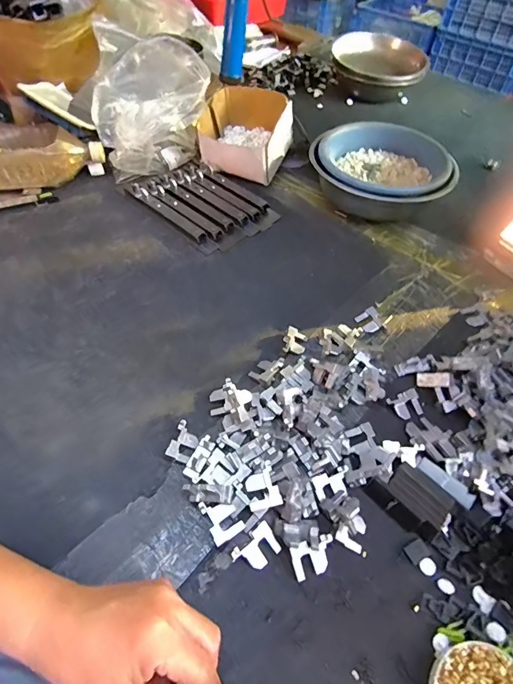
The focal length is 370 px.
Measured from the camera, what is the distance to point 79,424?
360 millimetres

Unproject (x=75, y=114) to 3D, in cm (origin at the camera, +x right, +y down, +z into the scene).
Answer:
(-29.4, -36.9, 60.3)

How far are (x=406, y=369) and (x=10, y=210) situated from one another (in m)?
0.600

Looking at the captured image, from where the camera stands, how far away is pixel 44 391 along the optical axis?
38.0 cm

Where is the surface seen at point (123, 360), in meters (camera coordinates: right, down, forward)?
(-0.145, 0.020, 0.405)

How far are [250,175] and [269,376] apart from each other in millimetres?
394

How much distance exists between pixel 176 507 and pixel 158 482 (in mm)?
27

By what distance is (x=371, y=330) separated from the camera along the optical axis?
450 mm

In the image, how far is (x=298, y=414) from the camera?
0.365 m

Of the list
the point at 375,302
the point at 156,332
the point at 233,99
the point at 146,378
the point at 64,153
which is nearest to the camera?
the point at 146,378

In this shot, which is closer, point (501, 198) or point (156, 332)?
point (156, 332)

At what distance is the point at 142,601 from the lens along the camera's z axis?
22.5 cm

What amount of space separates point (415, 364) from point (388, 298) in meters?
0.115

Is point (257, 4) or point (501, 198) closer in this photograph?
point (501, 198)

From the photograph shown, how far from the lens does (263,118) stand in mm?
674

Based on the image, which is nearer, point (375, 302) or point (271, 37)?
point (375, 302)

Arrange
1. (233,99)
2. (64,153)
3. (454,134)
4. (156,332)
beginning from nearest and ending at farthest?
(156,332) → (64,153) → (233,99) → (454,134)

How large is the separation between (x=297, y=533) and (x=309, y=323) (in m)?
0.241

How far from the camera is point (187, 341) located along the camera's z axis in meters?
0.432

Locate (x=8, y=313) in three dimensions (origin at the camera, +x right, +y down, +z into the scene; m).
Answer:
(-0.292, -0.034, 0.435)

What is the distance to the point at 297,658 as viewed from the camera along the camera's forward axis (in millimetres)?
262

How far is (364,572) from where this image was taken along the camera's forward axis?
0.973 ft

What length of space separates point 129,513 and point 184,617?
10.9 cm
